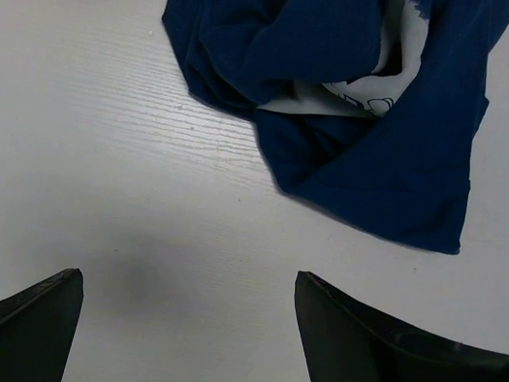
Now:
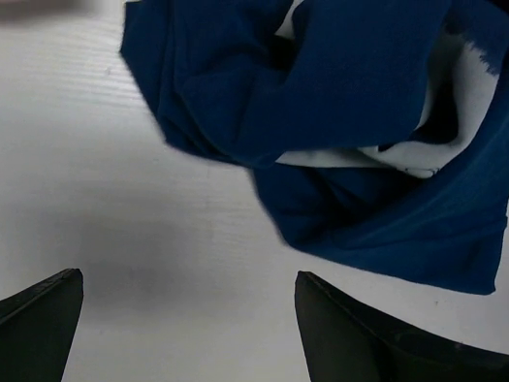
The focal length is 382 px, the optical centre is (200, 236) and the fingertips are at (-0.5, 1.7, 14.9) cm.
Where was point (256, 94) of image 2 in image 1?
[255, 34]
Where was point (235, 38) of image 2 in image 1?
[245, 1]
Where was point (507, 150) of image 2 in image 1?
[453, 87]
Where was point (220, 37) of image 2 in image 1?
[235, 0]
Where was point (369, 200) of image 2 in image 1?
[345, 141]
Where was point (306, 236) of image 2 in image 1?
[297, 181]
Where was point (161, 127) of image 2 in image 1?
[186, 78]
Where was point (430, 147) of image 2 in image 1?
[384, 79]
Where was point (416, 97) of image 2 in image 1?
[369, 32]
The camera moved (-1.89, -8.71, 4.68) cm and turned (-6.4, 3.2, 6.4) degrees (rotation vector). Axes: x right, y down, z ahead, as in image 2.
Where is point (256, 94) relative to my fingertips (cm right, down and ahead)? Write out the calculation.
Same point in image 1: (255, 34)
Lens distortion: small
With the camera's turn undone = (255, 34) rotated by (6.4, -3.2, -6.4) degrees = (210, -27)
Disparity in y = -27 - 94 = -121 px
Pixels from centre = -27 - 236 = -263 px
Depth = (focal length · move down - pixels from centre · move ahead) / disparity = (382 · (-8.71) - (-263) · 4.68) / (-121) = (-3327.22 - (-1230.84)) / (-121) = -2096.38 / (-121) = 17.3 cm
Right of the camera = (x - centre x) · depth / focal length = (256 - 200) · 17.3 / 382 = 2.5 cm
Down from the camera = (y - centre y) · depth / focal length = (94 - 236) · 17.3 / 382 = -6.4 cm
From the fingertips = (right, down, depth) - fingertips = (2.5, -6.4, 17.3) - (-0.5, 1.7, 14.9) = (3.0, -8.1, 2.4) cm
Would closing now pinch that exact spot? no
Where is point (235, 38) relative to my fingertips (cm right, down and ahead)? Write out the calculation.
Same point in image 1: (245, 1)
Lens distortion: small
With the camera's turn undone = (245, 1) rotated by (6.4, -3.2, -6.4) degrees = (195, -64)
Disparity in y = -64 - 38 = -102 px
Pixels from centre = -64 - 236 = -300 px
Depth = (focal length · move down - pixels from centre · move ahead) / disparity = (382 · (-8.71) - (-300) · 4.68) / (-102) = (-3327.22 - (-1404)) / (-102) = -1923.22 / (-102) = 18.9 cm
Right of the camera = (x - centre x) · depth / focal length = (235 - 200) · 18.9 / 382 = 1.7 cm
Down from the camera = (y - centre y) · depth / focal length = (38 - 236) · 18.9 / 382 = -9.8 cm
From the fingertips = (right, down, depth) - fingertips = (1.7, -9.8, 18.9) - (-0.5, 1.7, 14.9) = (2.2, -11.5, 4.0) cm
Would closing now pinch that exact spot? no
